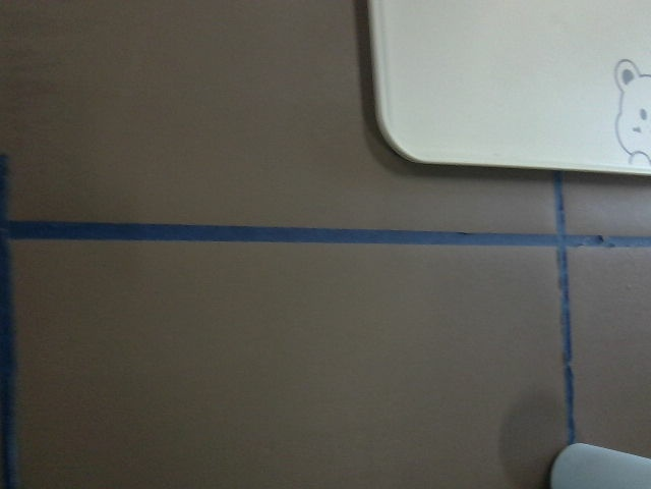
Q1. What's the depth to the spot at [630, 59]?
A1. Close to 17.9 in.

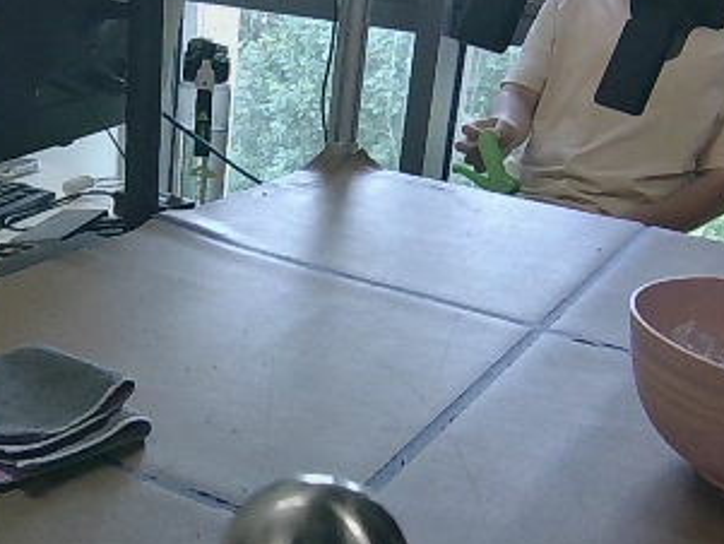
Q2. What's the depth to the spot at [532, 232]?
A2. Close to 48.3 in.

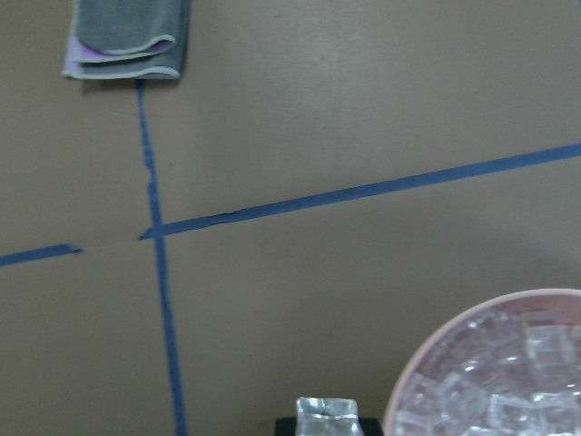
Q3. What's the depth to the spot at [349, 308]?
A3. Close to 13.4 in.

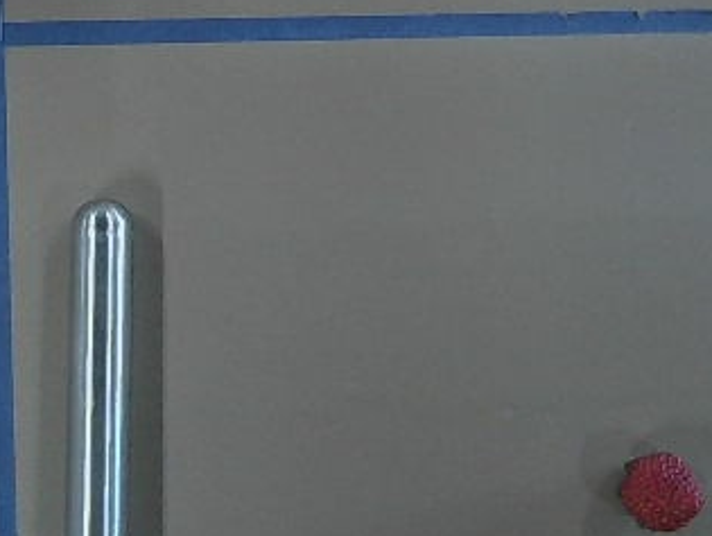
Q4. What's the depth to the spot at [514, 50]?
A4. Close to 17.1 in.

